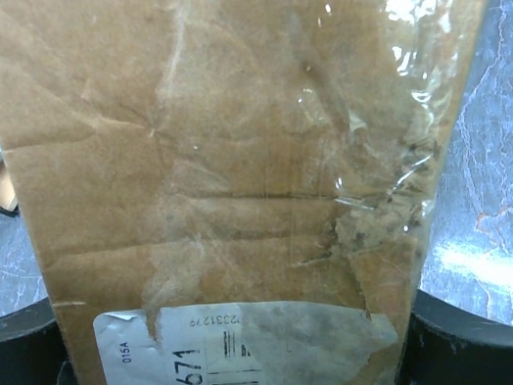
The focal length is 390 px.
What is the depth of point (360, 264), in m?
0.072
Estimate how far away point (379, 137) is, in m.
0.064
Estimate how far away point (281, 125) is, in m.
0.063
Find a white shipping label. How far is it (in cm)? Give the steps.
Position in the image: (226, 371)
Edges: (106, 375), (360, 369)
Size in the image = sqrt((360 - 106)^2 + (375 - 369)^2) = 254 px
Real size: about 5.3 cm
Distance = focal length * real size / size in the image = 390 * 5.3 / 254 = 8.1 cm
